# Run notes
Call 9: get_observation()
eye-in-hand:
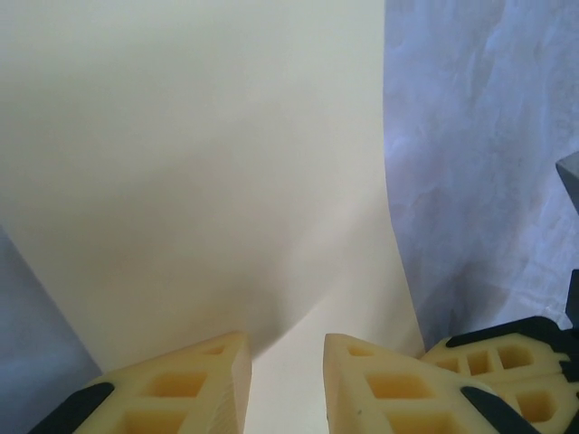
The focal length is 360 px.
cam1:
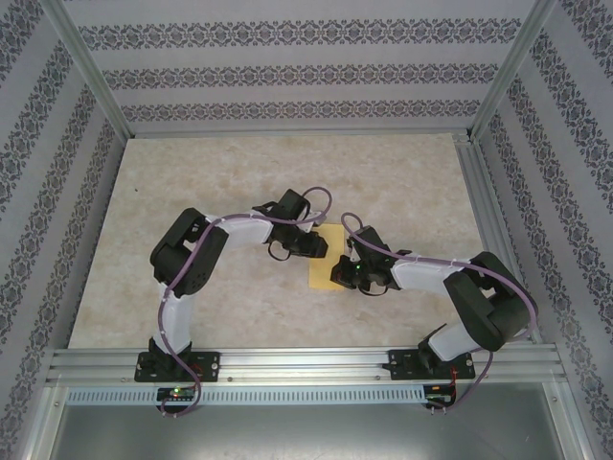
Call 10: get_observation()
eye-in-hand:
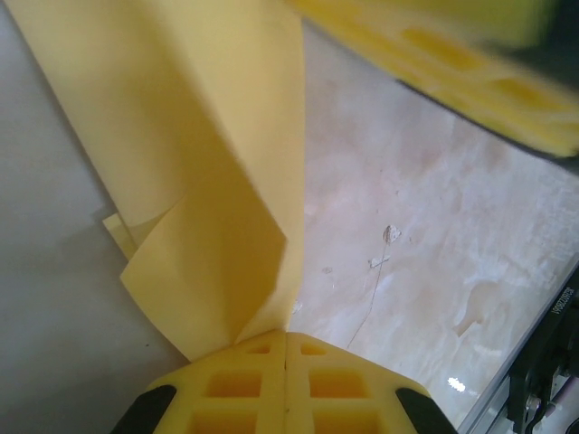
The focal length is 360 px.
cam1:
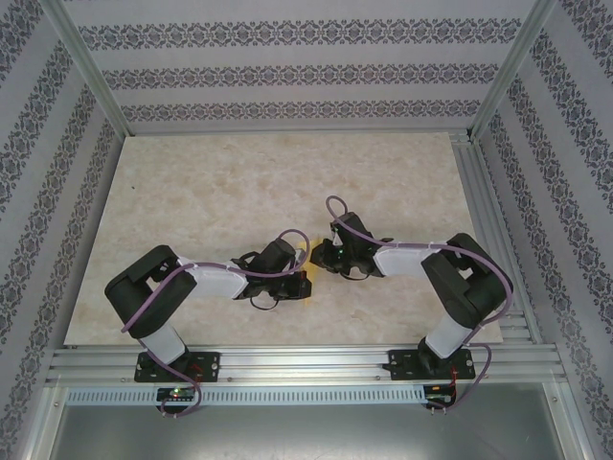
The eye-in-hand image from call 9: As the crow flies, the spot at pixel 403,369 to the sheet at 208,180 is 5.8 centimeters.
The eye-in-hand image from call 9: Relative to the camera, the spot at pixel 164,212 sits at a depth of 7.8 centimeters.
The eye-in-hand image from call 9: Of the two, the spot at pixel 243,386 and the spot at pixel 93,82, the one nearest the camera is the spot at pixel 93,82.
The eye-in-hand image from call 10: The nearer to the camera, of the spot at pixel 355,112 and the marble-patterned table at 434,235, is the spot at pixel 355,112.
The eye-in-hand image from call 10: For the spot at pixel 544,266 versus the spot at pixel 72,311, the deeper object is the spot at pixel 544,266.
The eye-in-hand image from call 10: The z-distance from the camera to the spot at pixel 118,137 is 6.1 centimeters.
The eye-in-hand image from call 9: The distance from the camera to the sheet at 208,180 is 8.3 centimeters.
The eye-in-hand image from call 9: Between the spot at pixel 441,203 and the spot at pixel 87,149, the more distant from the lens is the spot at pixel 441,203.
